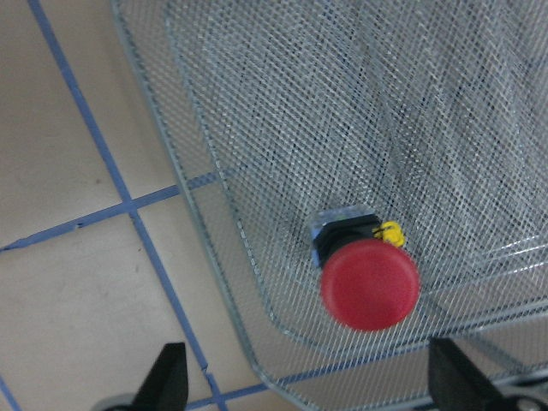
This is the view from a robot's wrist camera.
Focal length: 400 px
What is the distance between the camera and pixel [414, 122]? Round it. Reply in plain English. I'd estimate 33 centimeters.
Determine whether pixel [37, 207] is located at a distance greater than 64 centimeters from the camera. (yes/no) No.
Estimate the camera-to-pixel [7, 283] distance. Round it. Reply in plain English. Roughly 41 centimeters.
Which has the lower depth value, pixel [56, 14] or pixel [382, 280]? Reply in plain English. It's pixel [382, 280].
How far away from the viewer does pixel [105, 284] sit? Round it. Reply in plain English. Maybe 41 centimeters.
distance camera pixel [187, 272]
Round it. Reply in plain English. Somewhere near 40 centimeters.
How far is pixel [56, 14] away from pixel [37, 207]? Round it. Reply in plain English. 18 centimeters
